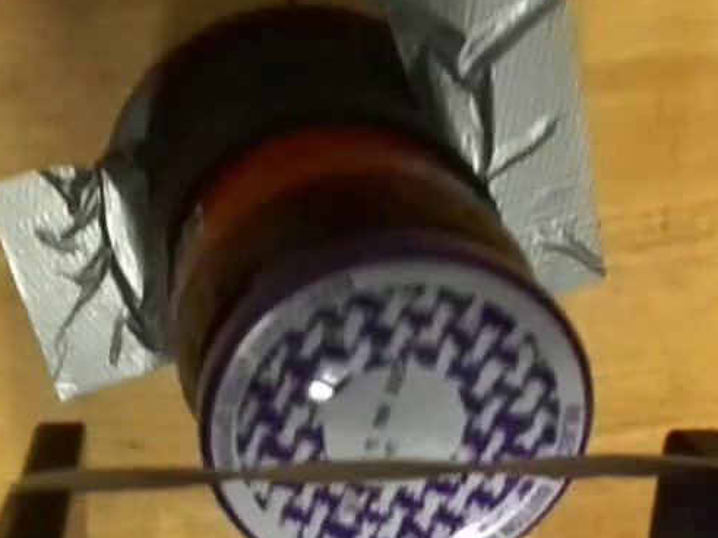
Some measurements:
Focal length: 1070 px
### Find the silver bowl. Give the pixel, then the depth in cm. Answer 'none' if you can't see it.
none

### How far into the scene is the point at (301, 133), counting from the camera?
Depth: 22cm.

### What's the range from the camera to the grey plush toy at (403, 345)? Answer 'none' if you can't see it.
none

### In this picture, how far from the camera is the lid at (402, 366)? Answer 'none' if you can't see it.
About 17cm.

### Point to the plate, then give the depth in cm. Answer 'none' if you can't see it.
none

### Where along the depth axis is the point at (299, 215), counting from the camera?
Depth: 19cm.

